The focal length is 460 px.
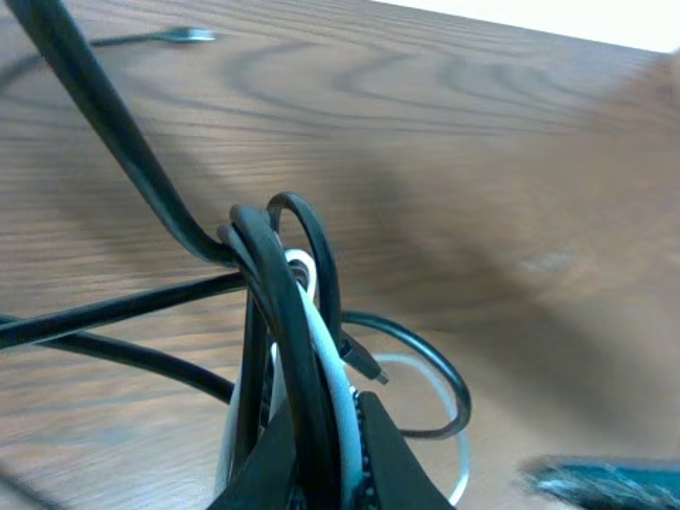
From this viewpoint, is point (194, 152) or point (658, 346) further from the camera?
point (658, 346)

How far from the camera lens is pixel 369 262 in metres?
0.38

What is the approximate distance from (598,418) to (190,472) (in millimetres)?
386

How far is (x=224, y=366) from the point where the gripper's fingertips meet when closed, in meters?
0.22

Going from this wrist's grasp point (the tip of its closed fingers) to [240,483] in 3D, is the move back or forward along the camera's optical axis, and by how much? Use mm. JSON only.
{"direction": "back", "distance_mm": 36}

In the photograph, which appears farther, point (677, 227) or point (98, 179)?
point (677, 227)

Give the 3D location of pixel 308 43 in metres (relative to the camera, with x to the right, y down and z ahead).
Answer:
(-0.030, -0.195, 0.421)

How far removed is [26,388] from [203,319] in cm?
10.3

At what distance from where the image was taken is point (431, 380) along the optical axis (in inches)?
14.62

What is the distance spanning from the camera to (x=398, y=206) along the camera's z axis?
412 mm

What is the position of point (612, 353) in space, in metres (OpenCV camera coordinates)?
(0.290, 0.105, 0.490)

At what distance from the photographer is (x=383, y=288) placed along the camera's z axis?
37.7 centimetres

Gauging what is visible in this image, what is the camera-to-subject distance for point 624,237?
0.57m

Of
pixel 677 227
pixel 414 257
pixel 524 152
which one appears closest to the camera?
pixel 414 257

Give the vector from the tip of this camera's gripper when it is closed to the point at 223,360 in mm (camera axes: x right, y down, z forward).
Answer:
(-74, 35, 205)

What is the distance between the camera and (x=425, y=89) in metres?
0.48

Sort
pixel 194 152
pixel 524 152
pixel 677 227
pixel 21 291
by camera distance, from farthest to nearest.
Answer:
pixel 677 227 → pixel 524 152 → pixel 194 152 → pixel 21 291

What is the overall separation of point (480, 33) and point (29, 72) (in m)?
0.48

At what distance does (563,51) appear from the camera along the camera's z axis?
641 millimetres

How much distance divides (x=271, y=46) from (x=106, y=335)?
0.904 feet

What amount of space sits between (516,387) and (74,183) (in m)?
0.39

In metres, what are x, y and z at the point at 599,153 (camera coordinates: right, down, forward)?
(0.339, -0.132, 0.602)

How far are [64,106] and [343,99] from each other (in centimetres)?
22.5

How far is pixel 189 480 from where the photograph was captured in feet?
0.88

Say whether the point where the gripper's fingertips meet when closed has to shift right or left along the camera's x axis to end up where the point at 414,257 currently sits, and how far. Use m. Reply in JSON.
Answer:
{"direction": "right", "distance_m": 0.067}

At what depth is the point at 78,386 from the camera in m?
0.26
